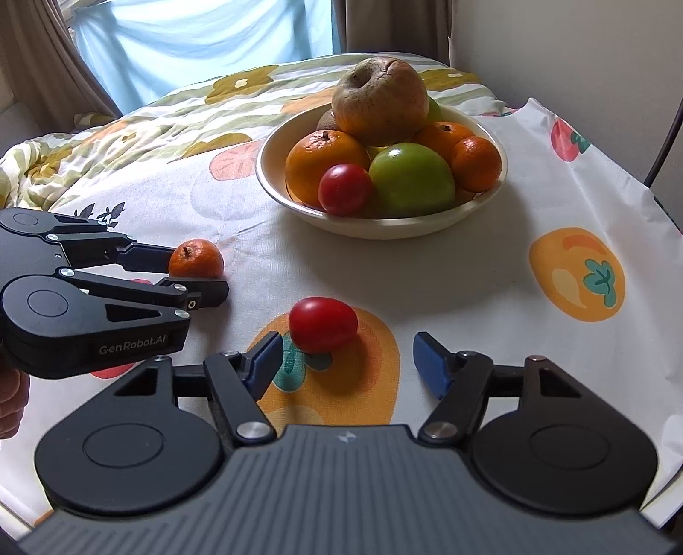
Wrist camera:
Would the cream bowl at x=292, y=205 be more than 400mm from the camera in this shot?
No.
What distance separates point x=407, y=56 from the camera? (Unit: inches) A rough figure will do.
The depth is 44in.
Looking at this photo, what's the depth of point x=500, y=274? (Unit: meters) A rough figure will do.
It's 0.19m away.
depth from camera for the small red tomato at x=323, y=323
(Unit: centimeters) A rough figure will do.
It's roughly 15cm from the lens.
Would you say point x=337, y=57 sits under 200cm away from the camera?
Yes.
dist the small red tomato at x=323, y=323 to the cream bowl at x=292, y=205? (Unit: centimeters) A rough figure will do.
8cm
